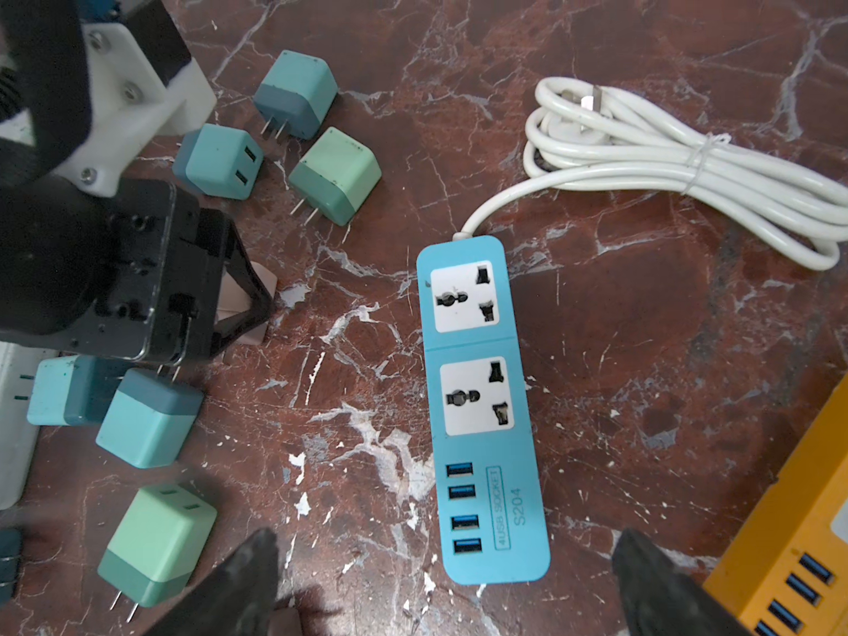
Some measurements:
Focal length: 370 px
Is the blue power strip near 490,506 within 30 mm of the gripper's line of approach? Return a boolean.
False
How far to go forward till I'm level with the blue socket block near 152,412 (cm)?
Approximately 11.3 cm.
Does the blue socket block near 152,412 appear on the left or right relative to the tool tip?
Left.
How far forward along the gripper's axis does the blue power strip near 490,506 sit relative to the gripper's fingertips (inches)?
Approximately 2.4 in.
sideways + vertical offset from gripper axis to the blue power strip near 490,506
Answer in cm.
Right by 2.1 cm, then down by 5.8 cm.
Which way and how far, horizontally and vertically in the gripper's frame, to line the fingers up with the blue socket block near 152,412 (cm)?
Left by 17.2 cm, then down by 4.8 cm.
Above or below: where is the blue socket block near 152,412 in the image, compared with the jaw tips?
Above.
